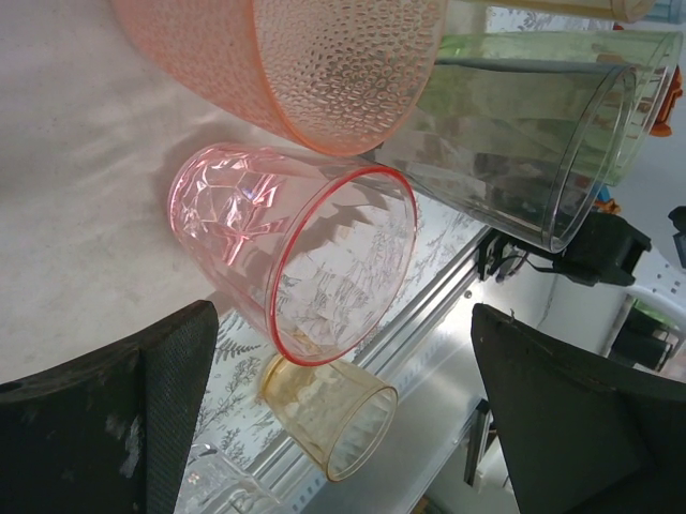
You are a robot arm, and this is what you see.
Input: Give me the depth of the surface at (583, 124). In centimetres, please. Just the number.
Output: 15.2
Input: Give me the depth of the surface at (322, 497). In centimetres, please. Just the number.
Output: 46.9
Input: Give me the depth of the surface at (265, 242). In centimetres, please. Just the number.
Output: 14.0
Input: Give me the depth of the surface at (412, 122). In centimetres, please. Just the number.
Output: 20.5
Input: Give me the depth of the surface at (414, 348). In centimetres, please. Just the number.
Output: 50.2
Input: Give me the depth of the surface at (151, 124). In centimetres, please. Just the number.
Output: 17.5
